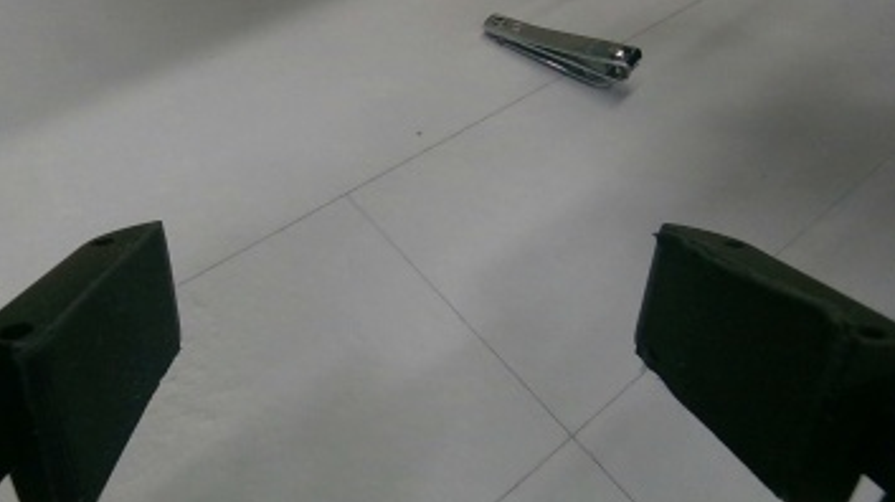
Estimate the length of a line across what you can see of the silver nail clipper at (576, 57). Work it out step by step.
True size ~ 5.5 cm
Edges: (489, 37), (632, 70)
Size in pixels = sqrt((632 - 489)**2 + (70 - 37)**2) = 147 px
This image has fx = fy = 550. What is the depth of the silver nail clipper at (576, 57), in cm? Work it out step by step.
Depth = focal length * true size / size in pixels = 550 * 5.5 / 147 = 20.6 cm
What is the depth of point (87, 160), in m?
0.171
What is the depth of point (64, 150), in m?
0.172
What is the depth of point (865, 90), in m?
0.206
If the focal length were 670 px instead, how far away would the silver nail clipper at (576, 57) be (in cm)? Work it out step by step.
Depth = focal length * true size / size in pixels = 670 * 5.5 / 147 = 25.1 cm
